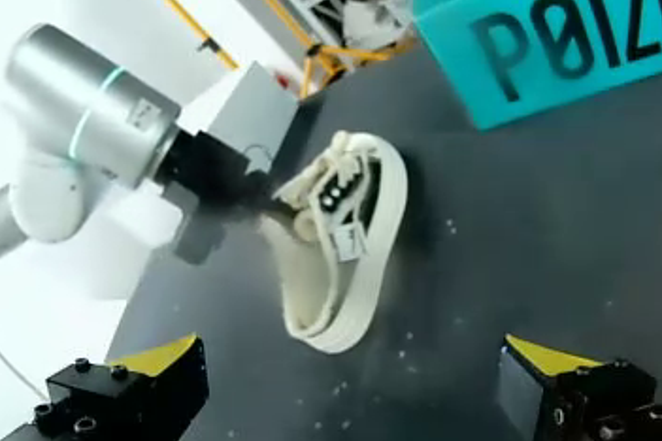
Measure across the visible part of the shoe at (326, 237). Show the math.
Physical span ~ 13.3 cm
Edges: (263, 219), (388, 255)
Span in pixels = sqrt((388 - 263)**2 + (255 - 219)**2) = 130 px
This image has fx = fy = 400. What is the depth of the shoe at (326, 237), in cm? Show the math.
Depth = focal length * physical span / span in pixels = 400 * 13.3 / 130 = 40.9 cm
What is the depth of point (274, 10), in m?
2.290
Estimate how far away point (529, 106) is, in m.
0.390
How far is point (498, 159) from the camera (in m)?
0.391
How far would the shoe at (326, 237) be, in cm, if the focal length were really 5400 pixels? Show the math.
Depth = focal length * physical span / span in pixels = 5400 * 13.3 / 130 = 552.5 cm
